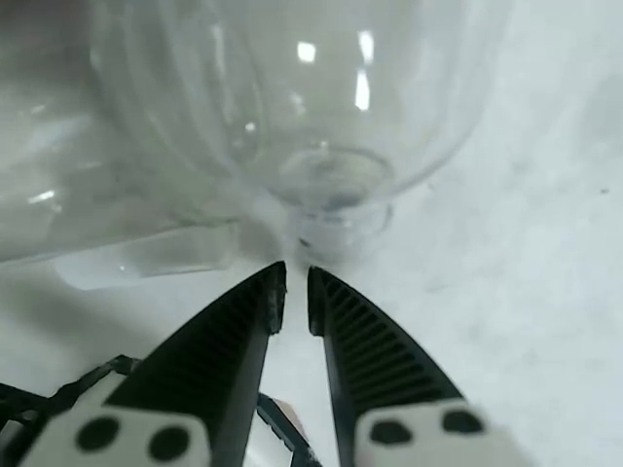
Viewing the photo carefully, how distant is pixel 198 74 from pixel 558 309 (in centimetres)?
10.6

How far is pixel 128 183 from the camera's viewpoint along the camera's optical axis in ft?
0.372

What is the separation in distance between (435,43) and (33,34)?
0.082 m

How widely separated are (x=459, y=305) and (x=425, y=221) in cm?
3.1

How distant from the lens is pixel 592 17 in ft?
0.238

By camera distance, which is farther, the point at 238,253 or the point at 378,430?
the point at 238,253

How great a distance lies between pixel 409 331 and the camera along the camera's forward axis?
133mm

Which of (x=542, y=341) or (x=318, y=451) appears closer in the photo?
(x=542, y=341)

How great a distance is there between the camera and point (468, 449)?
71mm

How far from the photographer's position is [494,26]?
76 mm

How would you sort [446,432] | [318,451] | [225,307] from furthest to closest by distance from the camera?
[318,451] > [225,307] > [446,432]

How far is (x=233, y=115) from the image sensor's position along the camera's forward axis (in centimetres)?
9.5

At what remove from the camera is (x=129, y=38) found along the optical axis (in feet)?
0.292

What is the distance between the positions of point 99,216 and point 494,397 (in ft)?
0.446

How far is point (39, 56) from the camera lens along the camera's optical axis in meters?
0.095

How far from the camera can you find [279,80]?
0.289ft

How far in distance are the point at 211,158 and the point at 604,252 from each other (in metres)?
0.094

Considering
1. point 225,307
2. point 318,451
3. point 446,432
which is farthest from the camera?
point 318,451

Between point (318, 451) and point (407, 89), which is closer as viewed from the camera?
point (407, 89)

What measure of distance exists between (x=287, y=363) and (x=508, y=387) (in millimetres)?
76

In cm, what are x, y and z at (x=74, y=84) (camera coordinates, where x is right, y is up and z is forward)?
(-5.4, 3.3, 9.8)

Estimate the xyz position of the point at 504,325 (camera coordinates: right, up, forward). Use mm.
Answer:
(52, -26, 124)

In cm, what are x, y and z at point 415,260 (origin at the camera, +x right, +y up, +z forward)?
(2.5, -0.7, 11.4)
